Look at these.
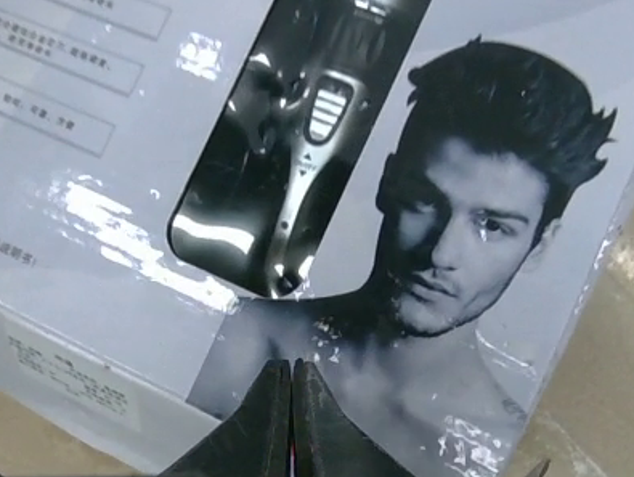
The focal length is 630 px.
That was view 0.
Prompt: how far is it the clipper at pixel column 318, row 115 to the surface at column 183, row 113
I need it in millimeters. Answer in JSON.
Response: {"result_mm": 41}

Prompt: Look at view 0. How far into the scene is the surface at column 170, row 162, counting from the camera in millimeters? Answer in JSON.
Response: {"result_mm": 193}

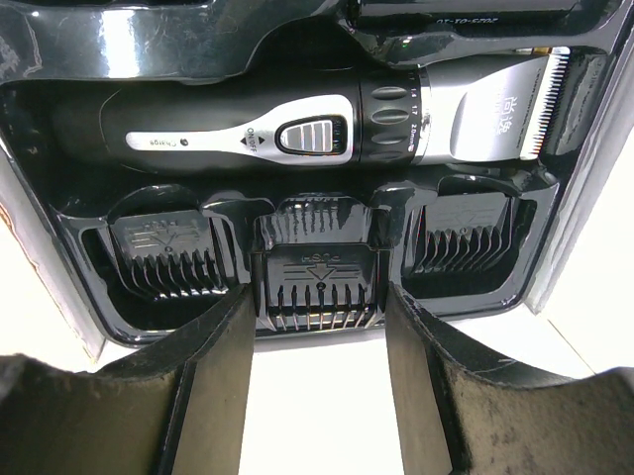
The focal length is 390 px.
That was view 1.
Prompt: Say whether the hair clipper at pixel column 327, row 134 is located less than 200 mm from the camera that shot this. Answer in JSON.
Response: {"result": true}

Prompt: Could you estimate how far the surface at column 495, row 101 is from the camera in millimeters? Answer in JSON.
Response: {"result_mm": 135}

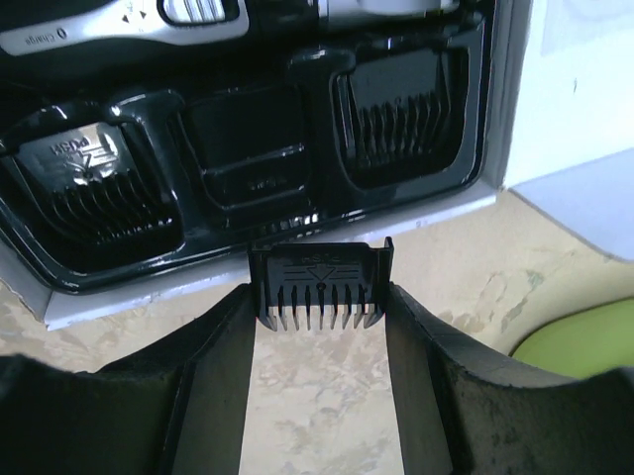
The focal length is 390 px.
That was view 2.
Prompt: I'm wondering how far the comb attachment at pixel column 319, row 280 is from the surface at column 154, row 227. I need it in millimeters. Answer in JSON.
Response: {"result_mm": 73}

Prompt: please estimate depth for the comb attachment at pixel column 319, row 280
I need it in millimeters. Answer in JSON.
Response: {"result_mm": 137}

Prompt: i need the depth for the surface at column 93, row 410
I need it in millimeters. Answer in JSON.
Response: {"result_mm": 44}

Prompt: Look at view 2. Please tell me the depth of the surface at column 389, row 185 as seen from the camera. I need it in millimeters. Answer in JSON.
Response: {"result_mm": 168}

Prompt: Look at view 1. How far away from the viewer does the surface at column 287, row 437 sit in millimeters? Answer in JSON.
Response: {"result_mm": 258}

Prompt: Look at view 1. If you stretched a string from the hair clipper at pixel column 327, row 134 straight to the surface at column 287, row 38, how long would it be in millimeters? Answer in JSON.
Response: {"result_mm": 30}

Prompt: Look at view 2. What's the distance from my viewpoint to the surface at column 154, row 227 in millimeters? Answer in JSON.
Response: {"result_mm": 159}

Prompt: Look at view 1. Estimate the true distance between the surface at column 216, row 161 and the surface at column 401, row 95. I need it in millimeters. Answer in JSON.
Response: {"result_mm": 65}

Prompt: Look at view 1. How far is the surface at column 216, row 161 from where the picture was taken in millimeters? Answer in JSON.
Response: {"result_mm": 132}

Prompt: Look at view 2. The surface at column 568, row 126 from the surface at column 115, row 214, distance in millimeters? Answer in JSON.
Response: {"result_mm": 191}

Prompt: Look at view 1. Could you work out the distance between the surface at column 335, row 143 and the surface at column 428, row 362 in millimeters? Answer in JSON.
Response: {"result_mm": 79}

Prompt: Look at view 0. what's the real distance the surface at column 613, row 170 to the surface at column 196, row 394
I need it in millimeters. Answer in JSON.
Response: {"result_mm": 133}

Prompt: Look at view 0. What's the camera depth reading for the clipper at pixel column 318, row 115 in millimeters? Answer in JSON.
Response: {"result_mm": 191}

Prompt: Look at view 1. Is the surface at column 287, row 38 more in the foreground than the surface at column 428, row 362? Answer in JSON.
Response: {"result": false}

